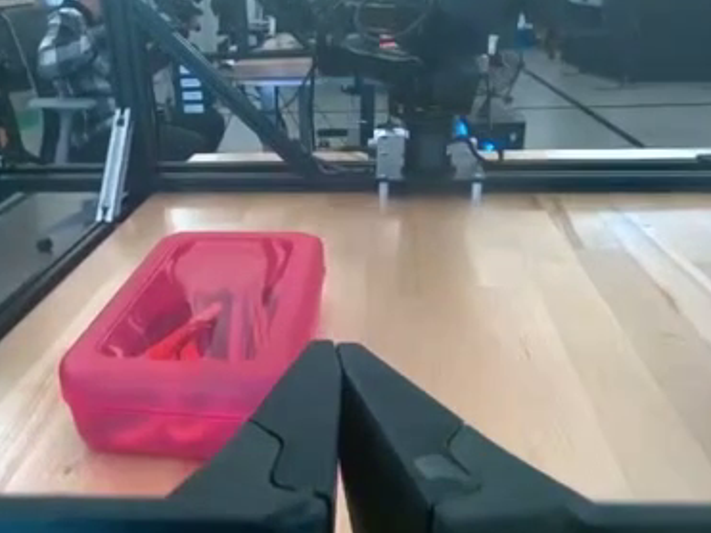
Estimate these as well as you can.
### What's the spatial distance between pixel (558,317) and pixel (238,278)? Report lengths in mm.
243 mm

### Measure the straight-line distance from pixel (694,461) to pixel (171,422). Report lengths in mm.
274 mm

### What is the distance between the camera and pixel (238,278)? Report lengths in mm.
469 mm

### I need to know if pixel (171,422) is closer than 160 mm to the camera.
No

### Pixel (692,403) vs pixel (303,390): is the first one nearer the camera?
No

